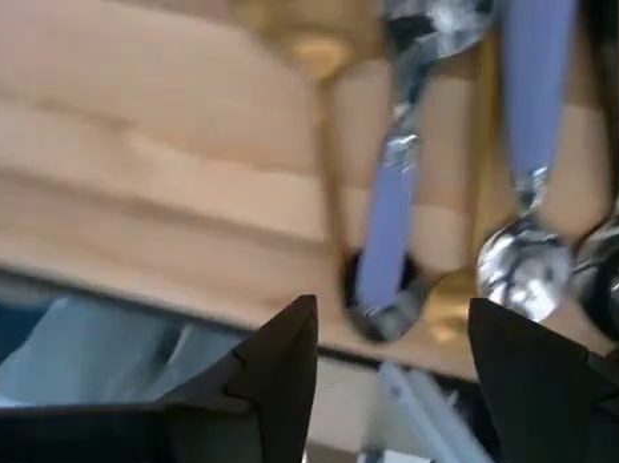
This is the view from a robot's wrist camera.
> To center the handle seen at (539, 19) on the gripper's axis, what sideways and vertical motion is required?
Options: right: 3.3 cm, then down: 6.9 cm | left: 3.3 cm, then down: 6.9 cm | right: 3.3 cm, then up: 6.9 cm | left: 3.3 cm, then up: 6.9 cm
right: 3.3 cm, then up: 6.9 cm
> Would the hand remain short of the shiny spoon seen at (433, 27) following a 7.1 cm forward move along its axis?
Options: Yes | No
No
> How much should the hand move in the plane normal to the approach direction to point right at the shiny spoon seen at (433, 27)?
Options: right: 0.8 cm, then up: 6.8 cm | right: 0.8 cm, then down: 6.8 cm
right: 0.8 cm, then up: 6.8 cm
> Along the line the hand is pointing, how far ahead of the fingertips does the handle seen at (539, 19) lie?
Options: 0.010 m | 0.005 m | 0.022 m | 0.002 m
0.022 m
